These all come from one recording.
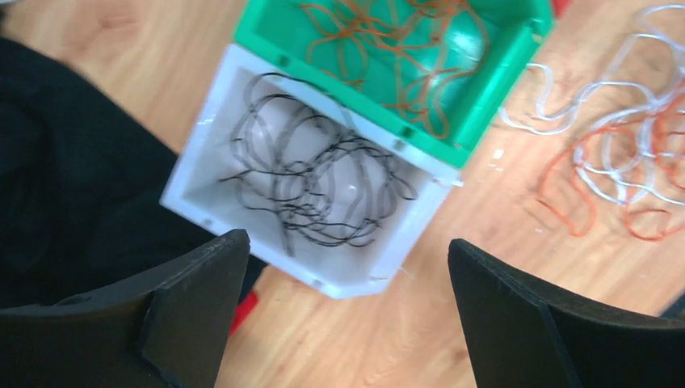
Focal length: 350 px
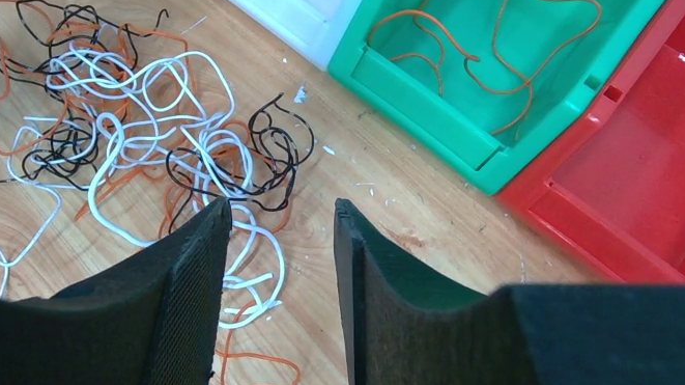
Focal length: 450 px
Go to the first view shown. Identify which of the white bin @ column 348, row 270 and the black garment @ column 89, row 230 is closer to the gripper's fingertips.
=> the white bin
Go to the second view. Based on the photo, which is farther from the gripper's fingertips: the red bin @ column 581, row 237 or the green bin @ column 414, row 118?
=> the red bin
